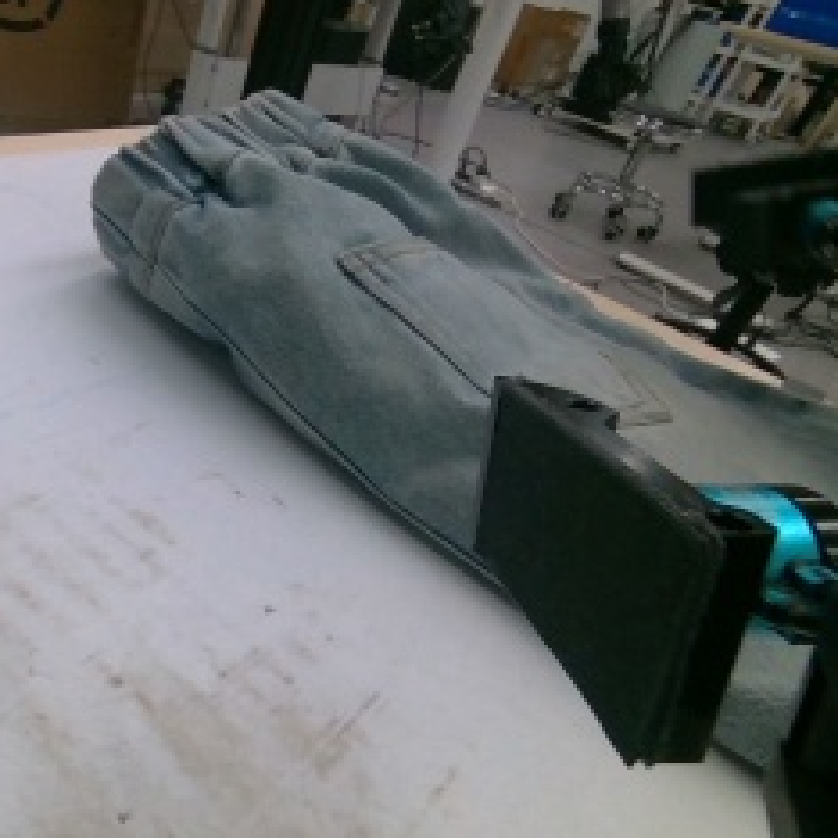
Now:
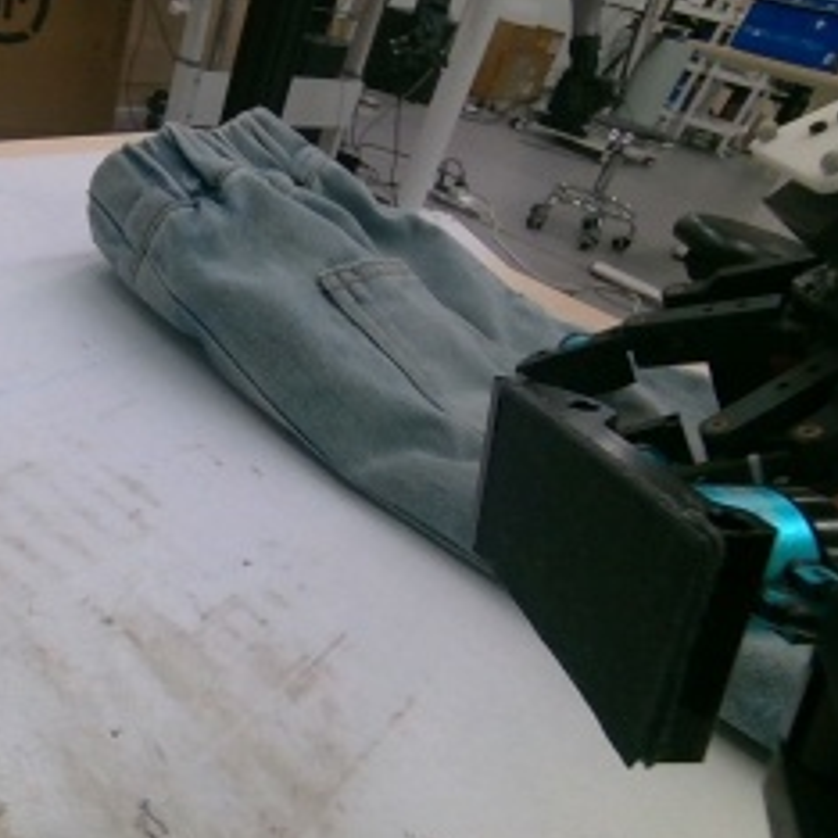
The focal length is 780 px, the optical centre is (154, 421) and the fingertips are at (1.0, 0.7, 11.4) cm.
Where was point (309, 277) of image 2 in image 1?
[330, 260]
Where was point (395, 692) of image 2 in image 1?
[435, 763]
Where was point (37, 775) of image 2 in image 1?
out of view
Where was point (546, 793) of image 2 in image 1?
out of view
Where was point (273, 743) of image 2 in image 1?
[300, 827]
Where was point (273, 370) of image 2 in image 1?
[301, 375]
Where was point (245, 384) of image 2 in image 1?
[271, 396]
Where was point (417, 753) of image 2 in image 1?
[461, 837]
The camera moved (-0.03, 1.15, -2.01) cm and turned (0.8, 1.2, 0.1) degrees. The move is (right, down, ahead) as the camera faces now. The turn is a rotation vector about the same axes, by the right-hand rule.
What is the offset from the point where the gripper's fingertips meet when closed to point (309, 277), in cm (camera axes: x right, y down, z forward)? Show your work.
Same point in image 1: (330, 260)
Lens distortion: small
With the camera's turn undone = (330, 260) rotated by (-0.8, -1.2, -0.1) degrees = (312, 272)
Shift in y = 272 - 277 = -5 px, too small to triangulate
Estimated depth: about 31.0 cm
Right of the camera = (x - centre x) * depth / focal length = (309 - 154) * 31.0 / 780 = 6.2 cm
Down from the camera = (y - centre y) * depth / focal length = (277 - 421) * 31.0 / 780 = -5.7 cm
Offset = (right, down, depth) - fingertips = (6.2, -5.7, 31.0) - (1.0, 0.7, 11.4) = (5.2, -6.4, 19.6) cm
Is that point where the fingertips would close? no
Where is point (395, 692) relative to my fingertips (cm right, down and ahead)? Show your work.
Same point in image 1: (435, 763)
Lens distortion: small
With the camera's turn undone = (435, 763) rotated by (-0.8, -1.2, -0.1) degrees = (419, 773)
Shift in y = 773 - 692 = 81 px
Pixels from centre = 773 - 421 = 352 px
Depth = (focal length * move down - pixels from centre * move ahead) / shift = (780 * 1.15 - 352 * (-2.01)) / 81 = (897 - (-707.52)) / 81 = 1604.52 / 81 = 19.8 cm
Right of the camera = (x - centre x) * depth / focal length = (395 - 154) * 19.8 / 780 = 6.1 cm
Down from the camera = (y - centre y) * depth / focal length = (692 - 421) * 19.8 / 780 = 6.9 cm
Offset = (right, down, depth) - fingertips = (6.1, 6.9, 19.8) - (1.0, 0.7, 11.4) = (5.1, 6.2, 8.4) cm
Is that point where the fingertips would close? no
